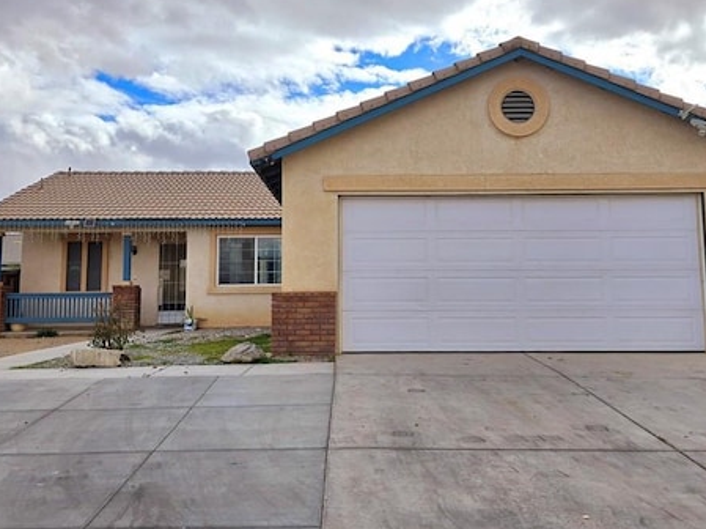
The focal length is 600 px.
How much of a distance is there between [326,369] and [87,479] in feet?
13.3

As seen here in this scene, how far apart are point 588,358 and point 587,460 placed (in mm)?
4339

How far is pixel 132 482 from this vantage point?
468cm

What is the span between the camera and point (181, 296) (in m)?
17.4

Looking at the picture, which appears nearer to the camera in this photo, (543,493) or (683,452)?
(543,493)

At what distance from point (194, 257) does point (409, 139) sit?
9.15 metres

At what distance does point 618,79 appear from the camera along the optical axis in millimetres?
9050

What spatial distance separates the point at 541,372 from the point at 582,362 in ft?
3.32

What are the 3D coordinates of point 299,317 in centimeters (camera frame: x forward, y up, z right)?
(932, -81, -83)

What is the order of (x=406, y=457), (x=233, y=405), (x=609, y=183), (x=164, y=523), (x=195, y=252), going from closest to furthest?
(x=164, y=523) < (x=406, y=457) < (x=233, y=405) < (x=609, y=183) < (x=195, y=252)

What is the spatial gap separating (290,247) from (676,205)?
616 cm

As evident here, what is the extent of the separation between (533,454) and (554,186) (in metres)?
5.31

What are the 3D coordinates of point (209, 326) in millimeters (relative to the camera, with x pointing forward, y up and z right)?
(16377, -1674, -3903)

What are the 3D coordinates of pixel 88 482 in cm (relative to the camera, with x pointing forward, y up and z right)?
(470, -167, -203)

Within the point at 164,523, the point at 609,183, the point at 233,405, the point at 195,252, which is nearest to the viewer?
the point at 164,523

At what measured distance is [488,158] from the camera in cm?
939

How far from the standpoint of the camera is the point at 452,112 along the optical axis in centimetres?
946

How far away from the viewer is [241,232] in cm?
1672

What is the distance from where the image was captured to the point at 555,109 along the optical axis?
9427mm

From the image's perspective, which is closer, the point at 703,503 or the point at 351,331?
the point at 703,503

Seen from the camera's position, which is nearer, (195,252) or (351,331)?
(351,331)

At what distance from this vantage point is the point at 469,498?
169 inches

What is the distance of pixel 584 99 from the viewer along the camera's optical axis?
9.41 metres
